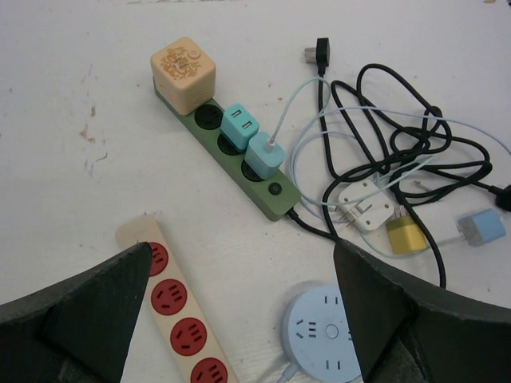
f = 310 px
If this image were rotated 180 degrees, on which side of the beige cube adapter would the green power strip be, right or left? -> left
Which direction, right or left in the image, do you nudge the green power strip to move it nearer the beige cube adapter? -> left
